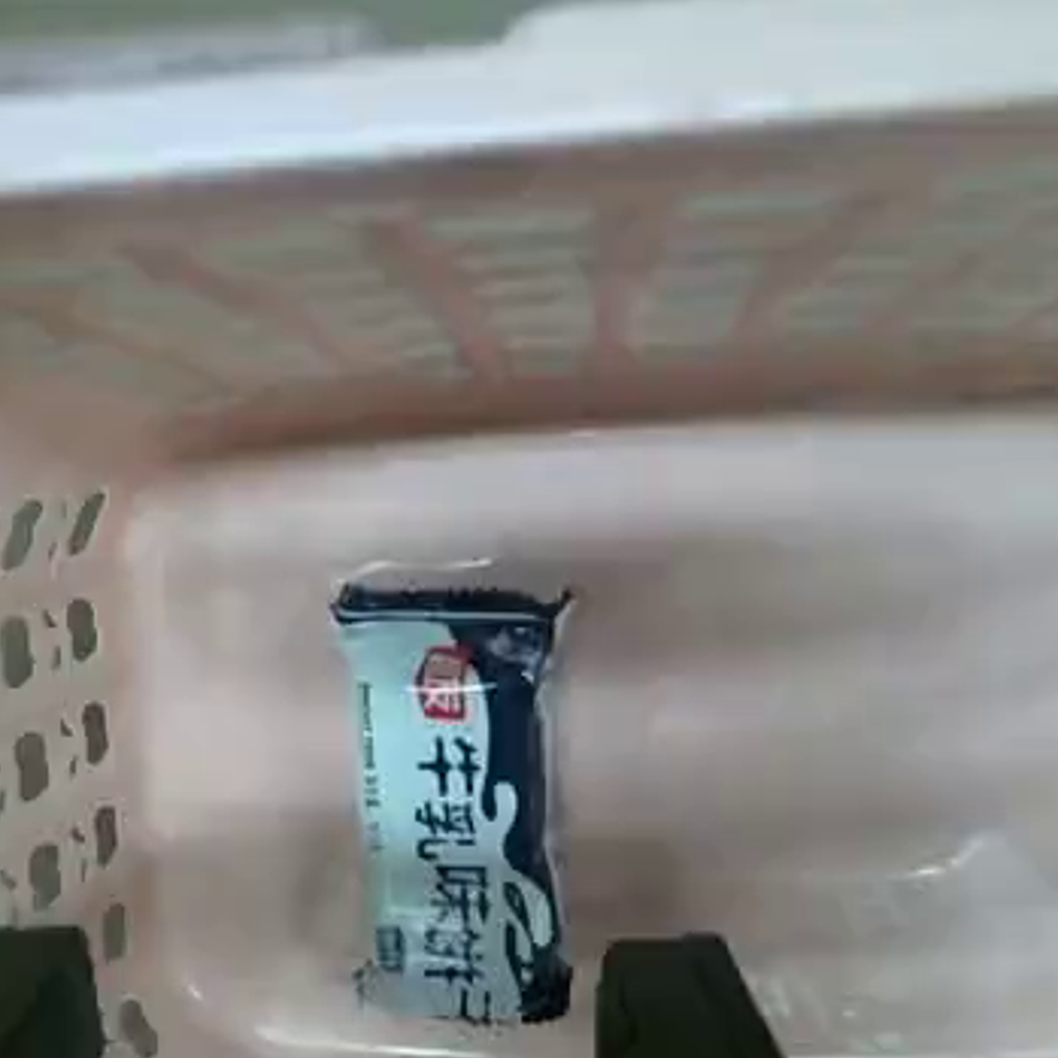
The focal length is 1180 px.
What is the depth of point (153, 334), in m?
0.159
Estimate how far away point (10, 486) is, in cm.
20.5
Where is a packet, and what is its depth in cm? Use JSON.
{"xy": [456, 801], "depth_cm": 23.6}
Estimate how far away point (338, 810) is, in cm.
26.1
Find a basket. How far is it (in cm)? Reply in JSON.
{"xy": [1032, 765], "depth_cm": 24.1}
